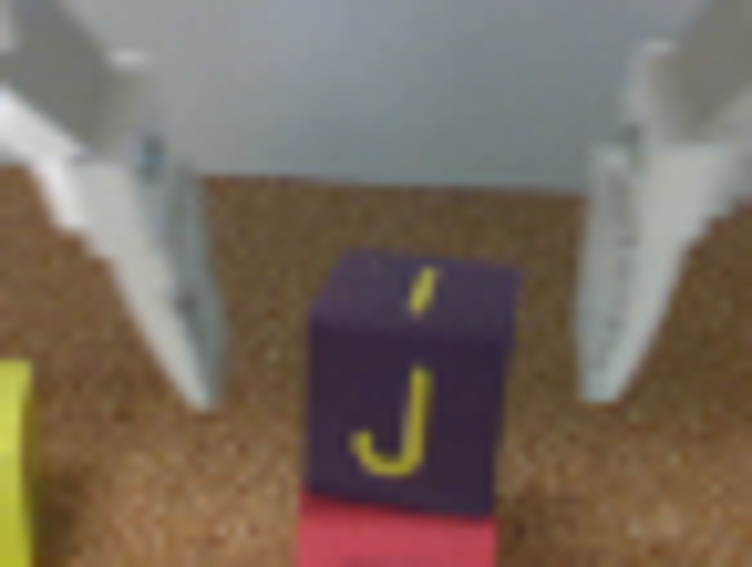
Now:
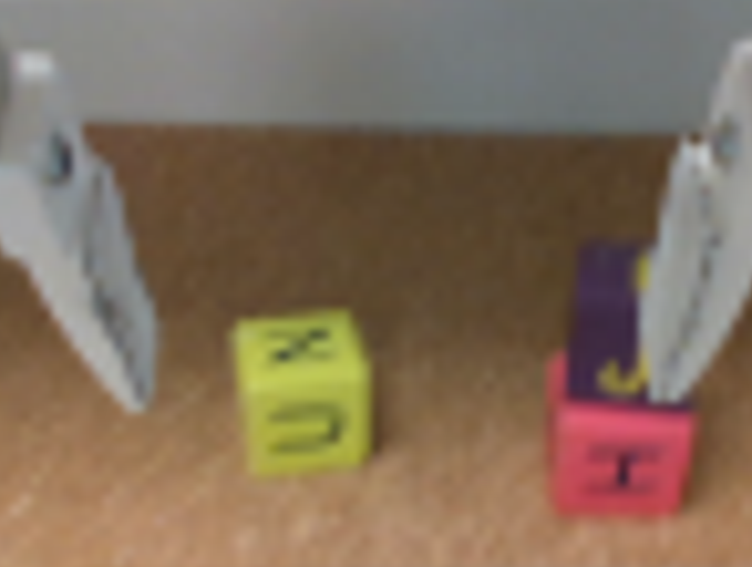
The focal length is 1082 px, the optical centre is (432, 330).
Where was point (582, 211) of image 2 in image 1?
hidden
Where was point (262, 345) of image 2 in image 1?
out of view
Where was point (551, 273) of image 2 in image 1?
hidden
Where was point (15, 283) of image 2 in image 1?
out of view
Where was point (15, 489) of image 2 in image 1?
out of view
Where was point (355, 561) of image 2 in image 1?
out of view
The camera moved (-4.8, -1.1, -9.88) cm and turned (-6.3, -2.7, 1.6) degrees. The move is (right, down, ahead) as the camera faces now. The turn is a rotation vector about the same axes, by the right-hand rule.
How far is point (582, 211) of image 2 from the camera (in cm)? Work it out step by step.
Match in image 1: hidden, so can't triangulate
Estimated depth ≈ 45.7 cm
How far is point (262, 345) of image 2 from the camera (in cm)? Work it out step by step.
Match in image 1: out of view, so can't triangulate
Estimated depth ≈ 30.7 cm
